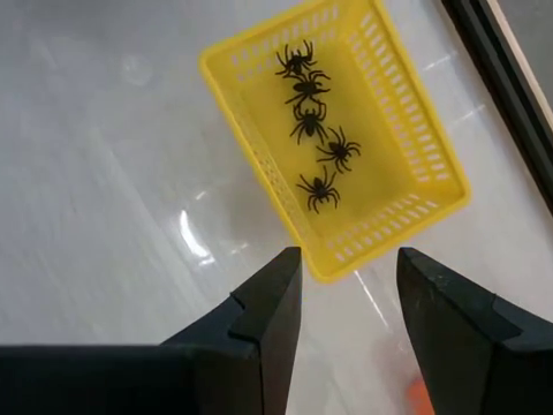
**Question:** Which direction and how far sideways to align the fingertips with the yellow basket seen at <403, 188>? (in cm)
**Answer:** right 4.9cm

**Question:** how far do the fingers have to go forward to get to the black spider seen at <342, 149>
(in cm)
**Answer:** 17.6cm

**Question:** How far forward of the tool tip is the yellow basket, along the tool axis? (in cm)
**Answer:** 17.3cm

